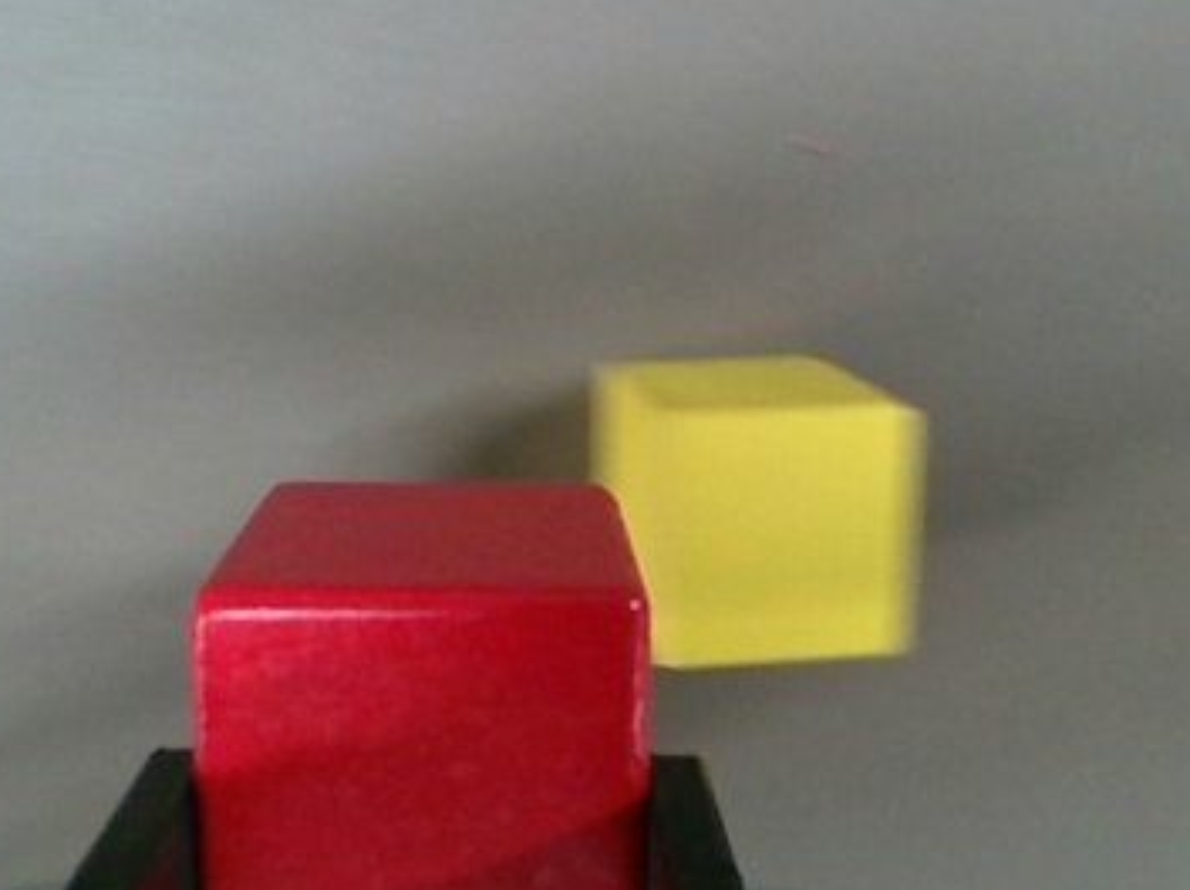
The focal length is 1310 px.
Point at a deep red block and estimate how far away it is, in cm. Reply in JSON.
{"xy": [419, 736], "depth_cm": 14.6}
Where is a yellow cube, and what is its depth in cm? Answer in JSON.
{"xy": [756, 503], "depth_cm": 22.7}
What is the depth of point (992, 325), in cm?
29.3
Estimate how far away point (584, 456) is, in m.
0.287
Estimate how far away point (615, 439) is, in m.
0.266
